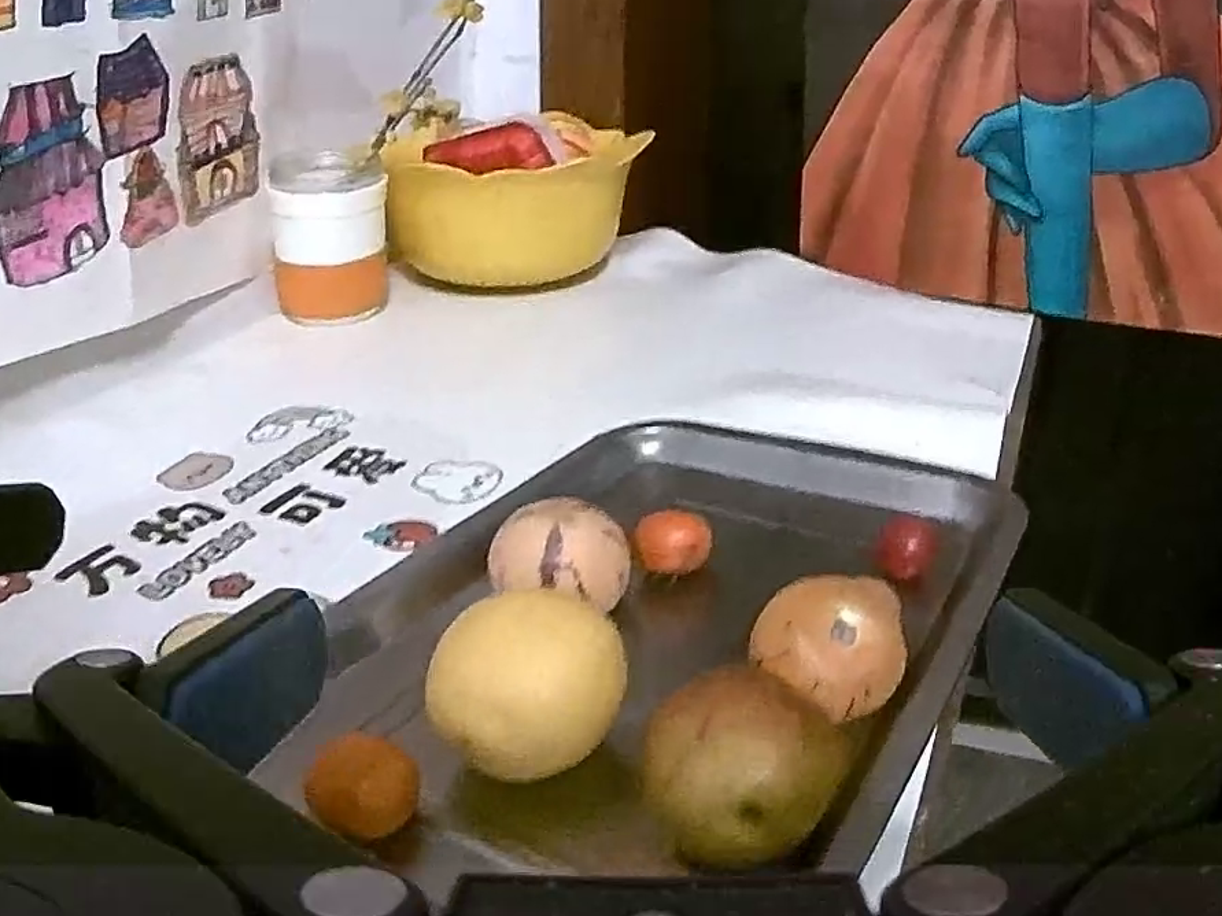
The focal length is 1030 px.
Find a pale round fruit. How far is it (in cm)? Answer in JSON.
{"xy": [525, 678], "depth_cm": 27.3}
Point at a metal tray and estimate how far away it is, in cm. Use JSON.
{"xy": [793, 510], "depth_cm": 44.6}
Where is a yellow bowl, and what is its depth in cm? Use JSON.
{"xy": [519, 226], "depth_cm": 70.4}
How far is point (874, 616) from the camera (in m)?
0.305
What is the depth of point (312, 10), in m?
0.687
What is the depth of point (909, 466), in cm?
44.8
